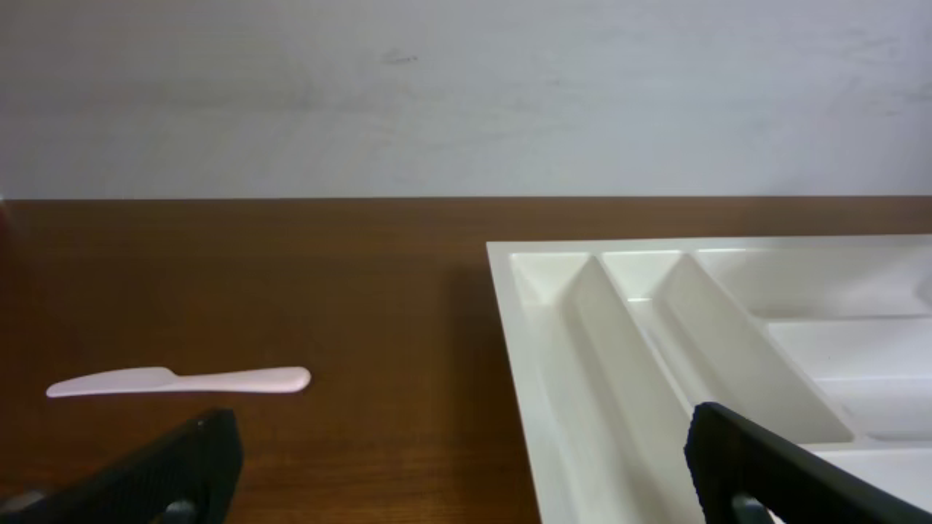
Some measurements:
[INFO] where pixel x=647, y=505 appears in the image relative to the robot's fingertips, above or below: Below.
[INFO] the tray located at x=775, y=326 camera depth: 33.2 centimetres.
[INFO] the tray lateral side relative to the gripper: Right.
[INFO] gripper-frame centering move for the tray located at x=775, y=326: 21.8 centimetres right / 11.4 centimetres down.
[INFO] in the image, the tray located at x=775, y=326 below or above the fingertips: Above.
